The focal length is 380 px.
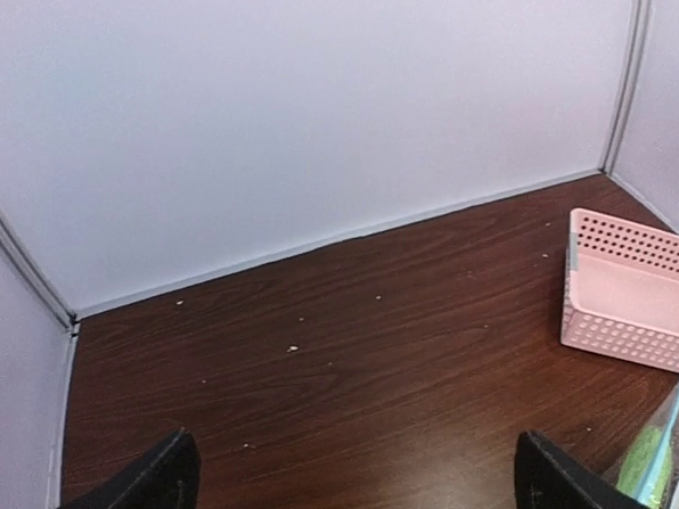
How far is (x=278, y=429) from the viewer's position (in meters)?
0.41

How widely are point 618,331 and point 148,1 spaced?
2.273 ft

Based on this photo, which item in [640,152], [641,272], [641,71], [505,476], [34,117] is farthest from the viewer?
[640,152]

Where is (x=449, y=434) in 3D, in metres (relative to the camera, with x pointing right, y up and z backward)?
(0.119, -0.197, -0.377)

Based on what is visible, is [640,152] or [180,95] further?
[640,152]

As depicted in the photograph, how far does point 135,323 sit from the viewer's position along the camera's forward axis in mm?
549

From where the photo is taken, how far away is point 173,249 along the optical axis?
1.919ft

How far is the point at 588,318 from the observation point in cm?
37.8

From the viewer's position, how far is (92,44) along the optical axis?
365 millimetres

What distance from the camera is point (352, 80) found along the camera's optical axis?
50.0 cm

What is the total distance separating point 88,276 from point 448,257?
1.968 feet

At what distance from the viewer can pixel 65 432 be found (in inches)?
16.12

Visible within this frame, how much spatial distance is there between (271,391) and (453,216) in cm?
42.2

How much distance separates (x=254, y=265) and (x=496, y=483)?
47.1 centimetres

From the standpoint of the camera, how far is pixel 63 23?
33.3 centimetres

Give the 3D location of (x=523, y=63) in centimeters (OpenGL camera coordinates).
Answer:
(30.7, 32.4, -54.0)

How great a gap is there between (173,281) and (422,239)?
0.42 metres

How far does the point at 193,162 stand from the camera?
50.8 cm

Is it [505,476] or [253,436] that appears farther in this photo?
[253,436]

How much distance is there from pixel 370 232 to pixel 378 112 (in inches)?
7.97

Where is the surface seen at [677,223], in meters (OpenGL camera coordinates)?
(0.692, 0.066, -0.573)

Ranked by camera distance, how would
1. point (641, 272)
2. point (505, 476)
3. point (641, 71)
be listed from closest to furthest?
point (505, 476), point (641, 272), point (641, 71)
